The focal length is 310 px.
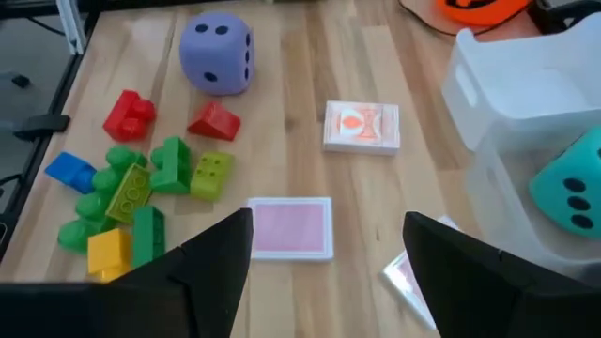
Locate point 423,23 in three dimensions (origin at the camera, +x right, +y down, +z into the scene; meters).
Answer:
(0.201, -0.238, 0.495)

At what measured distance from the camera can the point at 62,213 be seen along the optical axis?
14.10 inches

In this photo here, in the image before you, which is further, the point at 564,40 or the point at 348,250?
the point at 564,40

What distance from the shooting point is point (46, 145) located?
0.408 meters

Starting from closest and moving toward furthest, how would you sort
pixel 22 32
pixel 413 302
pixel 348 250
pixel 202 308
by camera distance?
1. pixel 202 308
2. pixel 413 302
3. pixel 348 250
4. pixel 22 32

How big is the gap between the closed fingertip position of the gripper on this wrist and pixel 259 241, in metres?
0.218

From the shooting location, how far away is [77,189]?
35.5cm

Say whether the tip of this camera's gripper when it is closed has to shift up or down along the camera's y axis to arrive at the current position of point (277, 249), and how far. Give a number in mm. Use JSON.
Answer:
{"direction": "down", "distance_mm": 62}

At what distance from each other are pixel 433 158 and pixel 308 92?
0.189 metres

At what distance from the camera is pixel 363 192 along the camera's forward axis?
0.355 m

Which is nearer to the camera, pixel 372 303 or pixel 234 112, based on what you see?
pixel 372 303

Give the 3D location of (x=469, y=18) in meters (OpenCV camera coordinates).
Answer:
(0.256, -0.230, 0.458)

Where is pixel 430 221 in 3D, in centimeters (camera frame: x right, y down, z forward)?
(4.1, 1.6, 9.5)

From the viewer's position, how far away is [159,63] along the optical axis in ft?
1.559

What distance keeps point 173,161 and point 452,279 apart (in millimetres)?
331

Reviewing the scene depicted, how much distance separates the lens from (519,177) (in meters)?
0.350

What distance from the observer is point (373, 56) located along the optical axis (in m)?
0.463

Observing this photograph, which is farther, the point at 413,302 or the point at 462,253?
the point at 413,302

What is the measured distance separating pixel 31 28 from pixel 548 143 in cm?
267.7

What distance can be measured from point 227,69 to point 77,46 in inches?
11.62

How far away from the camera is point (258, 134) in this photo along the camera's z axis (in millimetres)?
402

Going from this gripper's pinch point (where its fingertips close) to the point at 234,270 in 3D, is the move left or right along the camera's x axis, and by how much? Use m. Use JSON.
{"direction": "left", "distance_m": 0.029}

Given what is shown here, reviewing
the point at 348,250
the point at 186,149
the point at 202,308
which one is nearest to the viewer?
the point at 202,308

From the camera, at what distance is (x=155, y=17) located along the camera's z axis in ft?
1.746

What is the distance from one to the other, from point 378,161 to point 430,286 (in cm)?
29.5

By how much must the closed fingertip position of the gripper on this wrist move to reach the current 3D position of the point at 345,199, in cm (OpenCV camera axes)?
(4.2, 1.6, 24.3)

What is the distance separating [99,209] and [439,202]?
1.227 feet
